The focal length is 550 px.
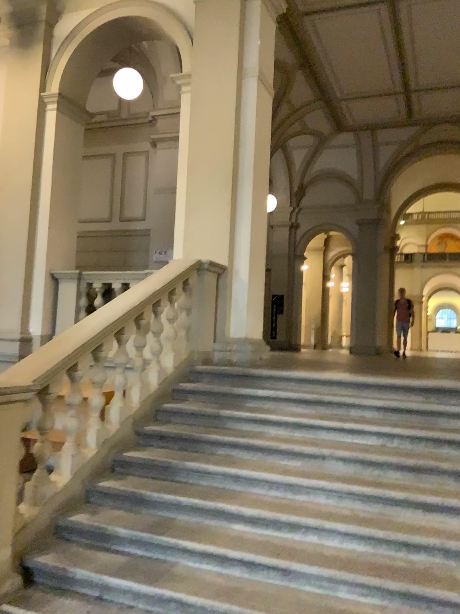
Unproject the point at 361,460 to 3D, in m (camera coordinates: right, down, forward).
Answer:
(0.90, 1.05, 3.80)

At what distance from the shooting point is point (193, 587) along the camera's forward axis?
115 inches

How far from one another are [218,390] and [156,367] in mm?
584

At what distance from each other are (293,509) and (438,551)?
84 cm

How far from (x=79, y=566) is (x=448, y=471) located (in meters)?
2.33

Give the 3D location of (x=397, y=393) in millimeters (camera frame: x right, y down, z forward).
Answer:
(1363, 704, 4514)

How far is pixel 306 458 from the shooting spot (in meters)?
3.89

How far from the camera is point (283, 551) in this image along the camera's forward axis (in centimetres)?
313

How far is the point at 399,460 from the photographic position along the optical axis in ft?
12.3

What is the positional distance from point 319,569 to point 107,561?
119cm

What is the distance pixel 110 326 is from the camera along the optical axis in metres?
4.06

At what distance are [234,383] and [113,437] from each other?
128 centimetres

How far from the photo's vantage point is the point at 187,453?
4.05 meters

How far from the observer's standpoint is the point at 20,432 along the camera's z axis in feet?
10.2

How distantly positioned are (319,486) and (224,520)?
65 centimetres

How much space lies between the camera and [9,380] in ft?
9.86

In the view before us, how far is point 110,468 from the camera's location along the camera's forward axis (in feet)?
13.0

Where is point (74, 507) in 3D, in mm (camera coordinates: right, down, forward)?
(-1009, 1296, 3625)
